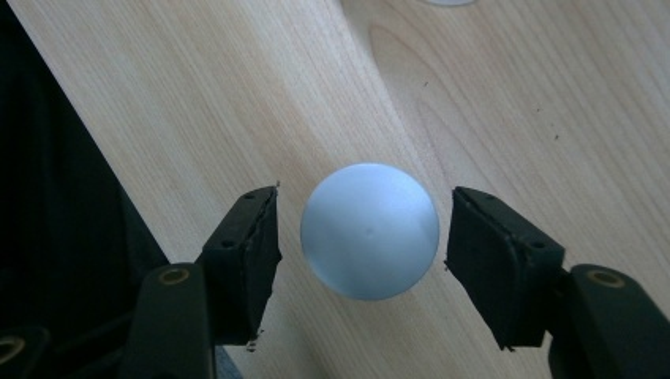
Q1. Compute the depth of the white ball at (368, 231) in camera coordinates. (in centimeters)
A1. about 9.7 cm

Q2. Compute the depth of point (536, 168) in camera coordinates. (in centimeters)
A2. about 14.9 cm

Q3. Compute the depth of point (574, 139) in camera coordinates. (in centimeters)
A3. about 14.8 cm

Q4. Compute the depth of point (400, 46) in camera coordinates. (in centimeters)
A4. about 14.9 cm

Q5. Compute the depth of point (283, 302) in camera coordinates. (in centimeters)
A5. about 15.4 cm

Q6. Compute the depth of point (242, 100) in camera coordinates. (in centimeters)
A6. about 15.2 cm

